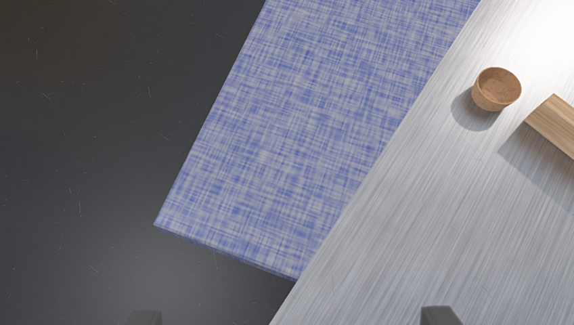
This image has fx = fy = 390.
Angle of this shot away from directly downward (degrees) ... 23
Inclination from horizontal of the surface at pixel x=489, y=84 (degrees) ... 0
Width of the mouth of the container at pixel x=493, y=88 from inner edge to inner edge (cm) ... 3.6
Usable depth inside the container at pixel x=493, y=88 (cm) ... 1.3
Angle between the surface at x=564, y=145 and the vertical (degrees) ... 0
